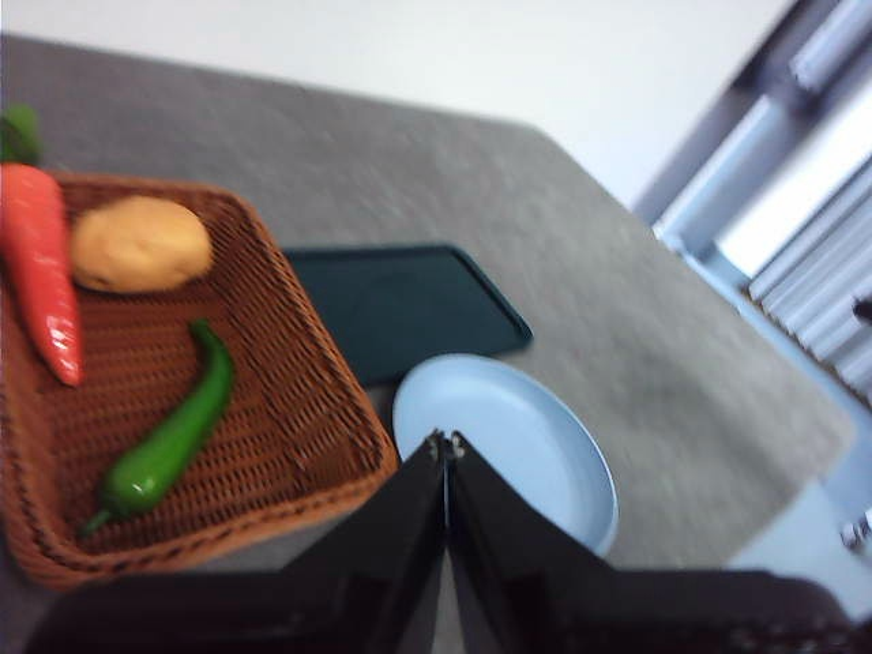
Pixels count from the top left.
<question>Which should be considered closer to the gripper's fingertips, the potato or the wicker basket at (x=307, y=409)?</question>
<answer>the wicker basket</answer>
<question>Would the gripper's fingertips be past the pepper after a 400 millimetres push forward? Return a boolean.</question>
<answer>true</answer>
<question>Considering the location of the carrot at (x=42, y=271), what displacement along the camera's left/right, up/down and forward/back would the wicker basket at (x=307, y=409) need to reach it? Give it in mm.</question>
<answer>148 millimetres left / 88 millimetres up / 43 millimetres back</answer>
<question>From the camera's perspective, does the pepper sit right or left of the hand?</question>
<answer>left</answer>
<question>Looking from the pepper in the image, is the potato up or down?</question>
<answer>up</answer>
